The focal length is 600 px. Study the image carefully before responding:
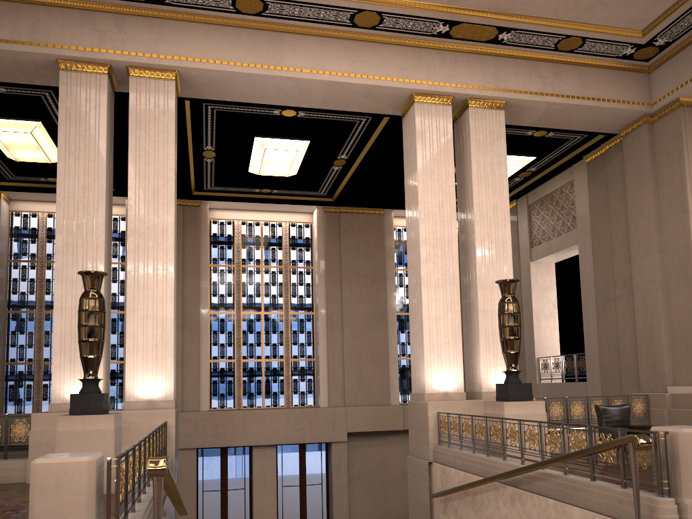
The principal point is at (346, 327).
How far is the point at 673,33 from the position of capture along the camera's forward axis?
10.4 m

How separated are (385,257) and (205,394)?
6315 mm

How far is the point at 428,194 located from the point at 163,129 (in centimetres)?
451

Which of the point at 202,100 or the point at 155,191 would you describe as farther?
the point at 202,100

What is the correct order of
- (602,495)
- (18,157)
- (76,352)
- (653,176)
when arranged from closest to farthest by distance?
(602,495), (76,352), (653,176), (18,157)

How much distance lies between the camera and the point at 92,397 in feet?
24.4

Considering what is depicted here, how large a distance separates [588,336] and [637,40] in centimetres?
612

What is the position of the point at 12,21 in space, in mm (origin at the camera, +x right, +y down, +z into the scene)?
(-5003, -4589, 8932)

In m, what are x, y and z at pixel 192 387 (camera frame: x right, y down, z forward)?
(-4.04, 1.57, 15.63)

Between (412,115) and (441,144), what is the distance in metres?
0.74

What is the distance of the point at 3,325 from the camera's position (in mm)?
15150

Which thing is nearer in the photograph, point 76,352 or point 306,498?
point 76,352

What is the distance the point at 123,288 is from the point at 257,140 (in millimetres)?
6200

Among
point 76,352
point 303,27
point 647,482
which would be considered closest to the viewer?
point 647,482

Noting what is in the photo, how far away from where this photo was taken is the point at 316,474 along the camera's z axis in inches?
641

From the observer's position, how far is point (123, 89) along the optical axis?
10.1 m

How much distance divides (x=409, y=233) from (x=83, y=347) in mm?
5842

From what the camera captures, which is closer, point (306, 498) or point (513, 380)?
point (513, 380)

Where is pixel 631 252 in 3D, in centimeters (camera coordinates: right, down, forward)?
(574, -152, 1197)

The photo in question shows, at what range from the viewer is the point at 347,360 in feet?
54.5

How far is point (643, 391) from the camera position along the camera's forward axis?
1166 cm

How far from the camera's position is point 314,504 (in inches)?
637

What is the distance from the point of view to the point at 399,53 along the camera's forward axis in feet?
33.9
